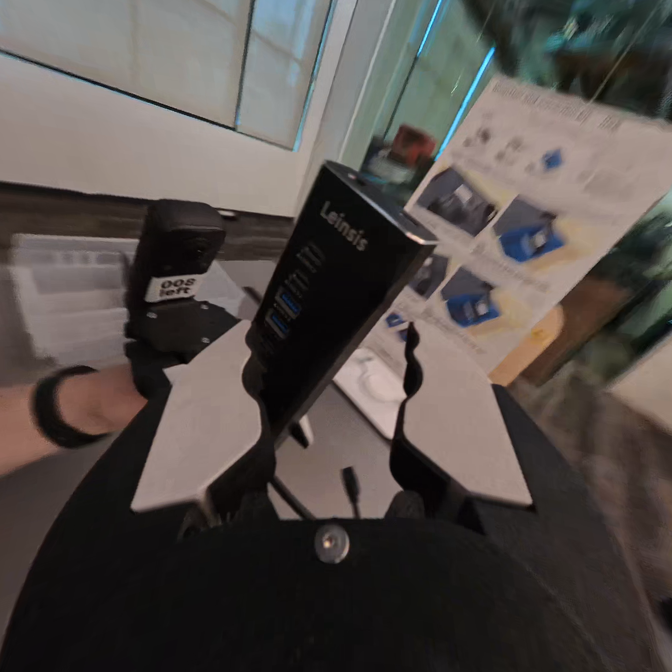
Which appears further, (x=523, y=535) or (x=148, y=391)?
(x=148, y=391)

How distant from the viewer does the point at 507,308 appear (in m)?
0.429

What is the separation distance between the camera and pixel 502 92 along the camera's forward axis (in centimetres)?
44.3

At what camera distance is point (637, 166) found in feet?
1.173

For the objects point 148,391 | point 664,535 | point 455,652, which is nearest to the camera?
point 455,652

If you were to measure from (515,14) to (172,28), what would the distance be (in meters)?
3.410

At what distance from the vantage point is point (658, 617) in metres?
1.268

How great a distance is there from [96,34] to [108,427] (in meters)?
2.908

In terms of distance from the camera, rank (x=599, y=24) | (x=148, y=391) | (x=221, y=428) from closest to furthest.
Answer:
(x=221, y=428), (x=148, y=391), (x=599, y=24)

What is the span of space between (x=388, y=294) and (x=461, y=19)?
540.3 cm

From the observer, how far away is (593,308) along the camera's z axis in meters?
2.139

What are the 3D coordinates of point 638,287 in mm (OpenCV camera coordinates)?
(5030, -791, 4926)

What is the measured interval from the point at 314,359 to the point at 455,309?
0.391m

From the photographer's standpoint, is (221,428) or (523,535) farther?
(221,428)

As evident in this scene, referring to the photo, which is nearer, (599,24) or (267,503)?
(267,503)

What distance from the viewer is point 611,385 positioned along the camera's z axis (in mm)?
3112

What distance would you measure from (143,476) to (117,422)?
220 mm

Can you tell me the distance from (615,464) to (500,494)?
2.934 meters

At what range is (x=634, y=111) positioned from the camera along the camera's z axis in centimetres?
447.3

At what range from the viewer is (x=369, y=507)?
437mm

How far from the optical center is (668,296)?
16.002ft

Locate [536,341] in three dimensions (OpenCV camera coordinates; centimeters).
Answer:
(28.0, 0.9, 41.3)

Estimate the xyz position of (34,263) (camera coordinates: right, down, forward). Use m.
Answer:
(-0.504, -0.120, 0.493)
